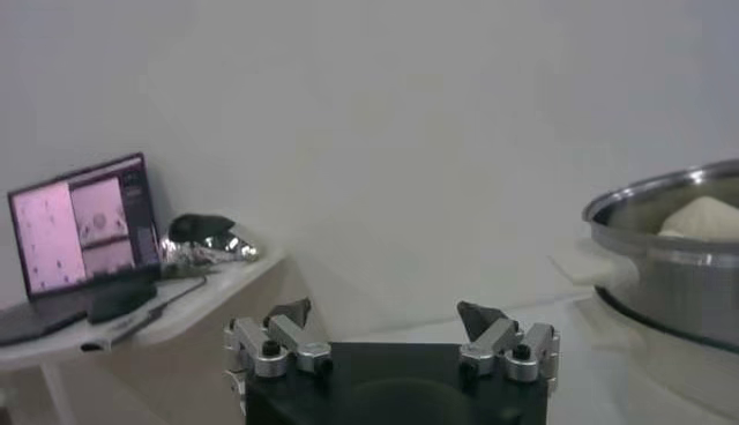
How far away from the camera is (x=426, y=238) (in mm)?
707

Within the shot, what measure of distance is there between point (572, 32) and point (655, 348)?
1.731 feet

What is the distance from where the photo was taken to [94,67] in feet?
2.553

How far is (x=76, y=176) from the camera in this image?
31.33 inches

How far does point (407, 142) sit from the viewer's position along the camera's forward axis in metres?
0.688

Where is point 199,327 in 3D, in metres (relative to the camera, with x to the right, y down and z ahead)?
(-0.374, 0.245, 0.820)

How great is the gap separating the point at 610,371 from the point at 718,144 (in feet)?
1.378

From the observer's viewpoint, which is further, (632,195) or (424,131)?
(424,131)

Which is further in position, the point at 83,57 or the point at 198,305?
the point at 83,57

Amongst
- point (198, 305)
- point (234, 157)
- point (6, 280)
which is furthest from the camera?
point (6, 280)

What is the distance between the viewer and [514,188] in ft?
2.189

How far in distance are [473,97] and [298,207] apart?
381 millimetres

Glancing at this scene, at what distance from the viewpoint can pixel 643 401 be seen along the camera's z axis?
1.085 ft

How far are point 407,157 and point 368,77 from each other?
15.9cm

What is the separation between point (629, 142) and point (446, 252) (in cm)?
35.5

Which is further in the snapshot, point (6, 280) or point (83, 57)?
point (6, 280)

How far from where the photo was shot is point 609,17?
1.975 feet

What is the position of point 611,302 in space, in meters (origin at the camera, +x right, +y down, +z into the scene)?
(0.210, 0.077, 0.330)

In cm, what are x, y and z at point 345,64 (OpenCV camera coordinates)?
(-4.6, -27.2, 68.7)

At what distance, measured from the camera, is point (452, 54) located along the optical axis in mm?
654

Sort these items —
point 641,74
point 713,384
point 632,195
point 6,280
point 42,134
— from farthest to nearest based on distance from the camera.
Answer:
1. point 6,280
2. point 42,134
3. point 641,74
4. point 632,195
5. point 713,384

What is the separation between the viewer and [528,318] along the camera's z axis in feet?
2.112

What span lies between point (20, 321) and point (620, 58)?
1.079 m
